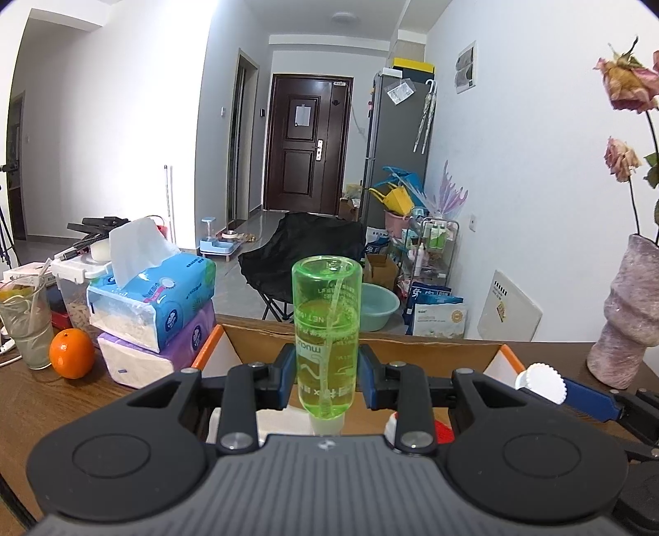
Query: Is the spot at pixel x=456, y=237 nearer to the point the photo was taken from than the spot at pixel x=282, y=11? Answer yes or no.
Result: Yes.
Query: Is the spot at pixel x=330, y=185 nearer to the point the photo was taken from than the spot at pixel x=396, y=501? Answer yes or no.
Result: No.
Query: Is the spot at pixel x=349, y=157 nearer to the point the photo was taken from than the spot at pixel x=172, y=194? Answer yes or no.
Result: No.
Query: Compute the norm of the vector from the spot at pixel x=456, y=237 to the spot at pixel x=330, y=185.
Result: 2.89 m.
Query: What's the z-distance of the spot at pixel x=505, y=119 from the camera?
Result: 1.20 m.
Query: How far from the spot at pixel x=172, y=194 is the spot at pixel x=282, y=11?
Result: 2.51 m.
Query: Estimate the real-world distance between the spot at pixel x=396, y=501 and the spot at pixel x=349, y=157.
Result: 4.51 m.
